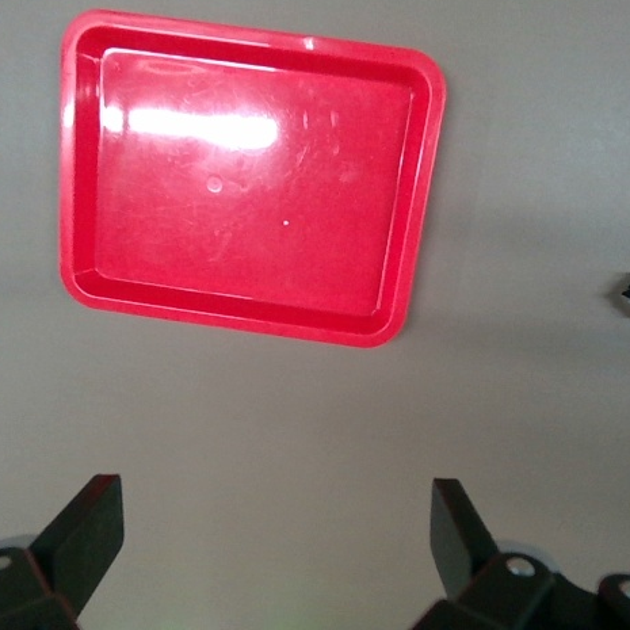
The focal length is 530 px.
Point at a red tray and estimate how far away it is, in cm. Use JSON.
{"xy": [252, 197], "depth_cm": 49.9}
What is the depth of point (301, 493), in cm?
58.5
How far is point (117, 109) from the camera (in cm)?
48.5
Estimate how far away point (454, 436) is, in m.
0.558
